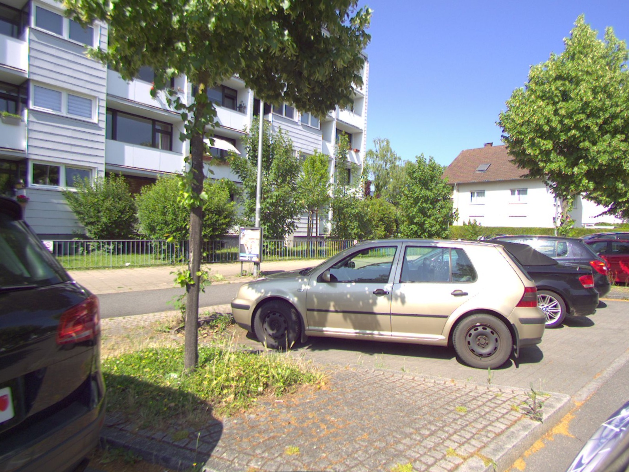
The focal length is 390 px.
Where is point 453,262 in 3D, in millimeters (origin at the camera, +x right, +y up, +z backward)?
(1800, -326, -5117)

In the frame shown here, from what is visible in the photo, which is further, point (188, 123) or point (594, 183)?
point (594, 183)

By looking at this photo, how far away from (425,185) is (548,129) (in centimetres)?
1674

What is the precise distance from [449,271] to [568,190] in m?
8.12

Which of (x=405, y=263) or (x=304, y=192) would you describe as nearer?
(x=405, y=263)

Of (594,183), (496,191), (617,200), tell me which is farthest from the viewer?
(496,191)

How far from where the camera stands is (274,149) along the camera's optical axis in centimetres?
1625

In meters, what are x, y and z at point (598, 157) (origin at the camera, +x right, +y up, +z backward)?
(7.11, 1.89, -10.02)

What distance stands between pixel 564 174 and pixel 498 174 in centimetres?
3385

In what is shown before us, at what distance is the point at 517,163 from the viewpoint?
12.5m

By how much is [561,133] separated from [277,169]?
9404 mm

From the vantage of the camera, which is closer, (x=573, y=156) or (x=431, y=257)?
(x=431, y=257)

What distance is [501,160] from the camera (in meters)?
45.0

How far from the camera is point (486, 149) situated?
49.2 meters

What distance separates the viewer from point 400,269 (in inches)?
190

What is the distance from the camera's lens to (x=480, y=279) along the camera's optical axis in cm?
458

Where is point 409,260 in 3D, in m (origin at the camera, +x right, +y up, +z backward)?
(1.39, -0.34, -5.79)

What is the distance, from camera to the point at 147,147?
16.5 m

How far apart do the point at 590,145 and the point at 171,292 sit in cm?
1066

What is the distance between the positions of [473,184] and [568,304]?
4148 centimetres

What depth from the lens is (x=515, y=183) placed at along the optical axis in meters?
41.6

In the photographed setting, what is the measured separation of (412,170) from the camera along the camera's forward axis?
92.1ft

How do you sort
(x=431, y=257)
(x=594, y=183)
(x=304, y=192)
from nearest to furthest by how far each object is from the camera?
(x=431, y=257) < (x=594, y=183) < (x=304, y=192)
